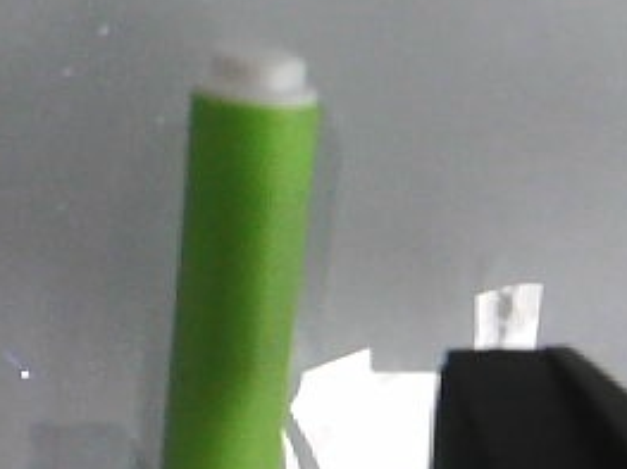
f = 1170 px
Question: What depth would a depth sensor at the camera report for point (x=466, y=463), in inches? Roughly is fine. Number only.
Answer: 4

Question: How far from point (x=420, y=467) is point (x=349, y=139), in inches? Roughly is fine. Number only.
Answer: 2

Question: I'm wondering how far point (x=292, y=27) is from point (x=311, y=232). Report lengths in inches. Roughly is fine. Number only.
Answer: 1

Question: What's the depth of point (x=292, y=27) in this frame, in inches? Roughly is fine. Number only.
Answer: 6

